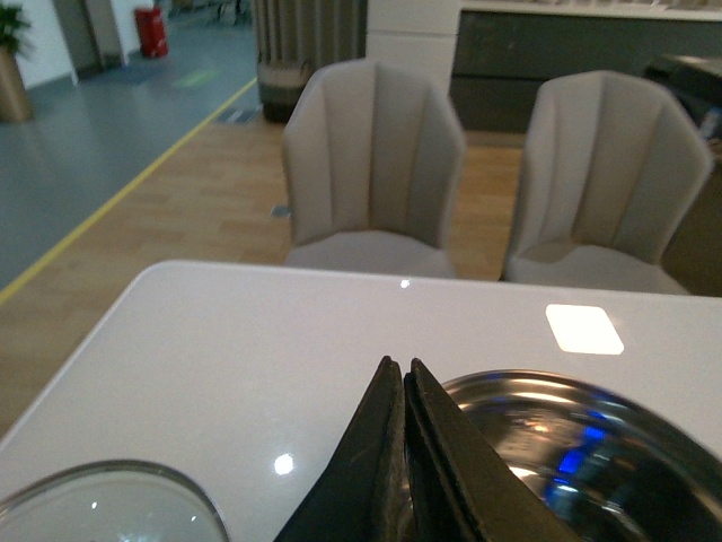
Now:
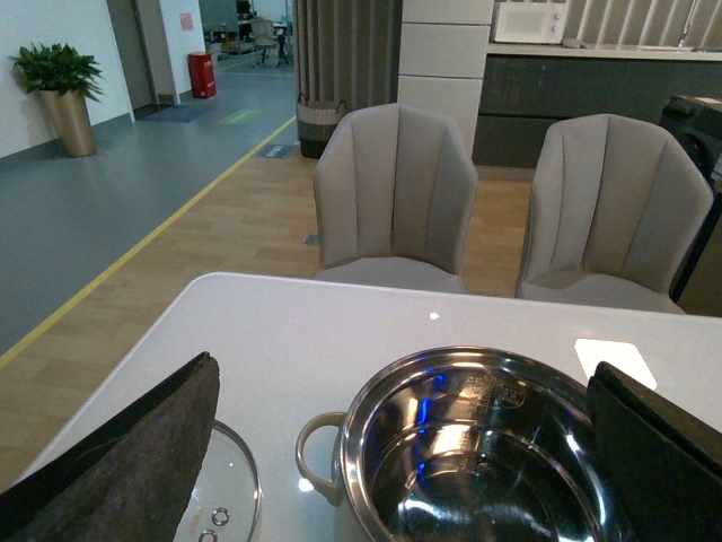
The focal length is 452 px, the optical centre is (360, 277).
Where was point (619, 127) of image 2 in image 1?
[616, 85]
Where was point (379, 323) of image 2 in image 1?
[371, 319]
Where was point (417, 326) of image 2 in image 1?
[416, 322]
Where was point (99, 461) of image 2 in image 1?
on the gripper
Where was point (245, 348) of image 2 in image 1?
[210, 358]
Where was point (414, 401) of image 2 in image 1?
hidden
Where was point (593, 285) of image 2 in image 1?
[584, 257]
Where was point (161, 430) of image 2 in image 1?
on the gripper
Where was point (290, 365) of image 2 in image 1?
[267, 379]
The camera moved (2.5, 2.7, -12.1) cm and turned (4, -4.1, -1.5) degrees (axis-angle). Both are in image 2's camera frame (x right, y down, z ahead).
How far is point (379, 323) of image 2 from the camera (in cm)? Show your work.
Same point in image 1: (371, 319)
Lens distortion: small
Without the rotation = (371, 319) rotated by (-4, 4.1, 1.5) degrees = (402, 352)
Disparity in y = 352 - 323 = 29 px
Pixels from centre = 352 - 277 = 75 px
Depth = (focal length * move down - pixels from centre * move ahead) / disparity = (452 * 2.7 - 75 * (-12.1)) / 29 = (1220.4 - (-907.5)) / 29 = 2127.9 / 29 = 73.4 cm
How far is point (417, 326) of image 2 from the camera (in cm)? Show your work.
Same point in image 1: (416, 322)
Lens distortion: small
Without the rotation = (416, 322) rotated by (-4, 4.1, 1.5) degrees = (448, 357)
Disparity in x = 448 - 417 = 31 px
Pixels from centre = 448 - 360 = 88 px
Depth = (focal length * move right - pixels from centre * move ahead) / disparity = (452 * 2.5 - 88 * (-12.1)) / 31 = (1130 - (-1064.8)) / 31 = 2194.8 / 31 = 70.8 cm
